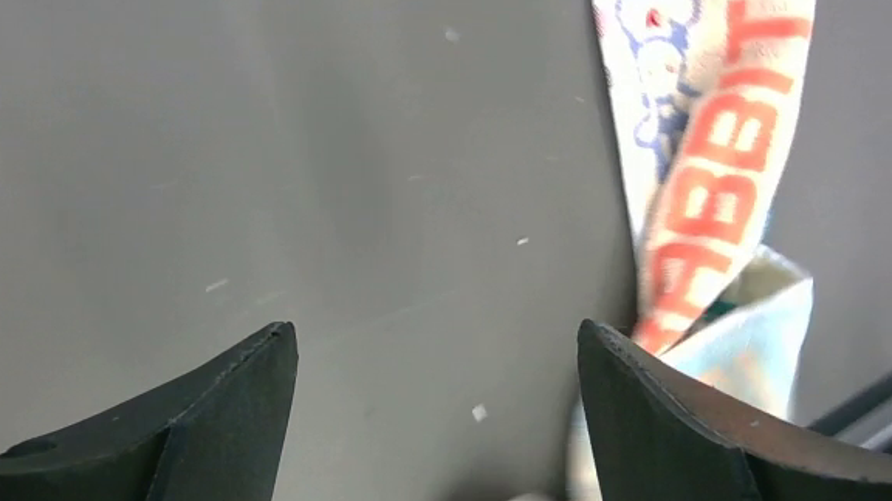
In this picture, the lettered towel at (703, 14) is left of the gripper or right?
Right.
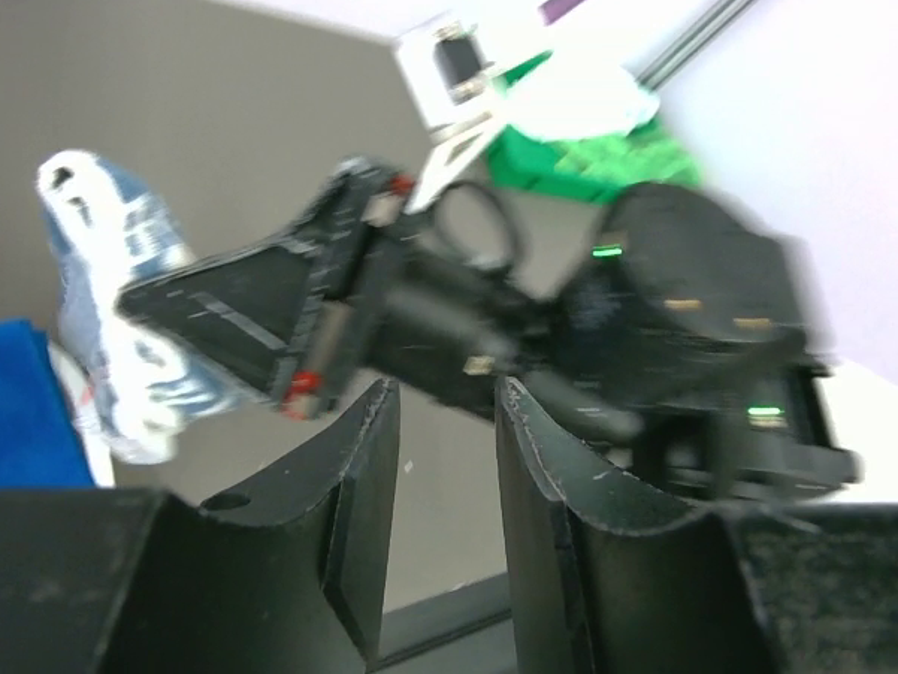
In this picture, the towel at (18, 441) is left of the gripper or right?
Left.
